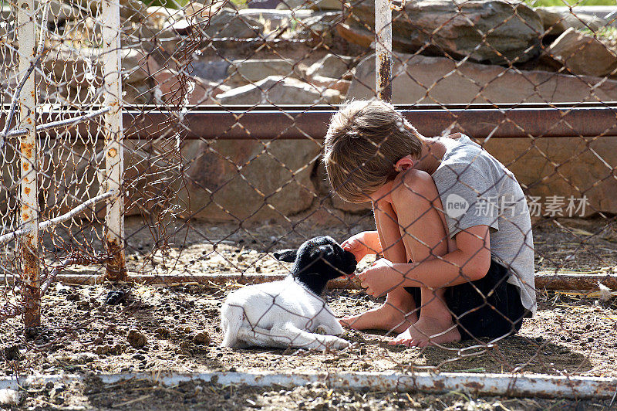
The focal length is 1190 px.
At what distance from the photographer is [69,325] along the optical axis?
4957 mm

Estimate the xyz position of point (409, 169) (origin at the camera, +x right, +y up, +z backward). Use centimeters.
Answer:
(37, 13, -439)

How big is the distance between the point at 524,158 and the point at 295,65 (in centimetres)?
608

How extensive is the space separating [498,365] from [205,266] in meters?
3.49

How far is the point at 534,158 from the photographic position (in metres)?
9.45

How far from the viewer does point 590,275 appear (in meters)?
6.16

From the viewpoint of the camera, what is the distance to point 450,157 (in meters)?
4.56

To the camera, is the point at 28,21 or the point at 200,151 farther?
the point at 200,151

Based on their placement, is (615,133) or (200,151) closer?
(615,133)

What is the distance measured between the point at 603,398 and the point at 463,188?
1.03 meters

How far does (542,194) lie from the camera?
9.62 m

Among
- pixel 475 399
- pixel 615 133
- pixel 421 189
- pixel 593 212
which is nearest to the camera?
pixel 475 399

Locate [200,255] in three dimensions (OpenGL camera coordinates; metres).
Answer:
(-0.74, -0.34, -8.11)

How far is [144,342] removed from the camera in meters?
4.63

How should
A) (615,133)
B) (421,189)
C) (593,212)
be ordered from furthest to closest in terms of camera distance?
(593,212), (615,133), (421,189)

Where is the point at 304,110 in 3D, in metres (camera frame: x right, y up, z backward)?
(-0.02, 0.41, -5.21)

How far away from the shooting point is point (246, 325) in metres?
4.60

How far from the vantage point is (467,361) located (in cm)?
430

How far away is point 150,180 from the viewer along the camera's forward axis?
897 centimetres

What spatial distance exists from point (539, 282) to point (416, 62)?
12.3ft

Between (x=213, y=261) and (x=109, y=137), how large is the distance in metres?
2.17

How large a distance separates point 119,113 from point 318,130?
3.95ft

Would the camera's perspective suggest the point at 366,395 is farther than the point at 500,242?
No
